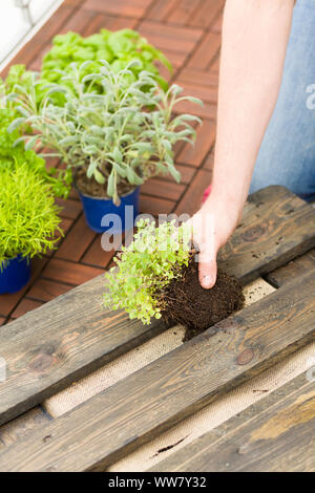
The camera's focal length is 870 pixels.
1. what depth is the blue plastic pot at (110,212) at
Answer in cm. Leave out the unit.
168.4
